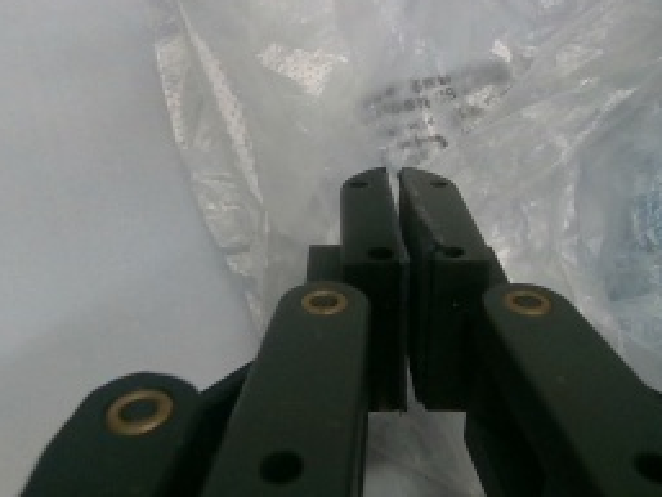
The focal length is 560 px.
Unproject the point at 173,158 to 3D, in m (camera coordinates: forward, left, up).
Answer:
(0.119, 0.033, 0.019)

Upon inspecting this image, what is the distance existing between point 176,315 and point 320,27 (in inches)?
2.58

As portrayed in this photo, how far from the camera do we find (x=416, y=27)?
11.8 cm

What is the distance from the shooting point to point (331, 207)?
103 mm

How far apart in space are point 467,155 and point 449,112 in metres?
0.01

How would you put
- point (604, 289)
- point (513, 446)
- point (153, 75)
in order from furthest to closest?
point (153, 75) → point (604, 289) → point (513, 446)

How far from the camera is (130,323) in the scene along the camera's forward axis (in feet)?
0.34

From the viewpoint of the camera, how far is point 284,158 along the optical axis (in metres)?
0.10

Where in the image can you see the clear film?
(428, 78)

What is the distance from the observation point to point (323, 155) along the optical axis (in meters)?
0.11

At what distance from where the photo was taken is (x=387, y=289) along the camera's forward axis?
0.08 metres

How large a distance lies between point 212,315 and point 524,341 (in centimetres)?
6.2

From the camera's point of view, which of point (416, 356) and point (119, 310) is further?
point (119, 310)

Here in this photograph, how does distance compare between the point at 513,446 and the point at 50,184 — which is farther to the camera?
the point at 50,184

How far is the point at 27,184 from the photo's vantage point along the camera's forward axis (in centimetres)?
11.4

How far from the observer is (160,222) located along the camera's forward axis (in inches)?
4.47

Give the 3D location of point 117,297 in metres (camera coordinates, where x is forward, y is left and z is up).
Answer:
(0.107, 0.040, -0.009)

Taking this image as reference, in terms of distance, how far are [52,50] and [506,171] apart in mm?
104
